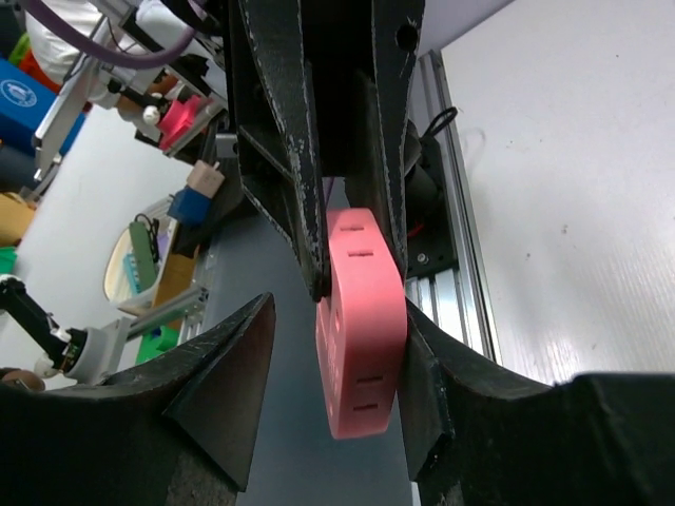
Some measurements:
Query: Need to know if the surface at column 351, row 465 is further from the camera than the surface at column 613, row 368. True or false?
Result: true
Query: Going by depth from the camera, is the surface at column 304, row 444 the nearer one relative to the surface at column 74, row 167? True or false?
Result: true
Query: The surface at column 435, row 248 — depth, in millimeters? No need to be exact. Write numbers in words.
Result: four hundred sixty-nine millimetres
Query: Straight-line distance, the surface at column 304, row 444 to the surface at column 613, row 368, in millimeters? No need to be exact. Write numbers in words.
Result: three hundred twenty-nine millimetres
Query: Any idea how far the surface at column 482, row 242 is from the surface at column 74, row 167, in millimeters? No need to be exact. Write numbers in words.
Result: two thousand three hundred fifty-three millimetres
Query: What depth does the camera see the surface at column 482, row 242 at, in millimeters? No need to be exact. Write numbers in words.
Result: four hundred forty-five millimetres
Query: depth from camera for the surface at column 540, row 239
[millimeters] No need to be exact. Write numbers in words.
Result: four hundred three millimetres
